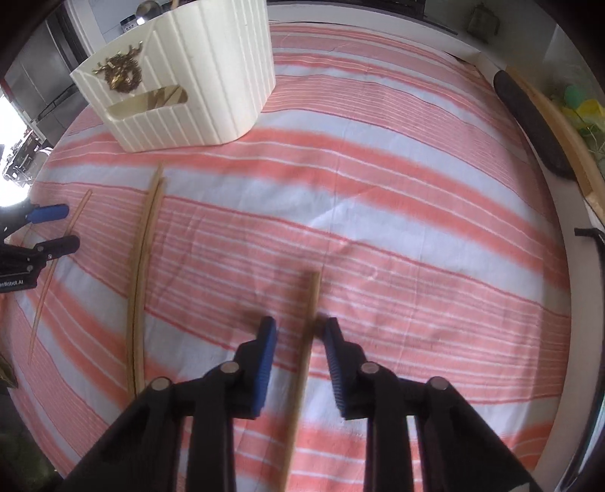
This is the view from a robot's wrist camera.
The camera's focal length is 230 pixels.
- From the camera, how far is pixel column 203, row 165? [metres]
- ~0.163 meters
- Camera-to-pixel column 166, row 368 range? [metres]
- ~0.117 meters
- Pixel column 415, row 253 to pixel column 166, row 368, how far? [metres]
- ~0.173 meters
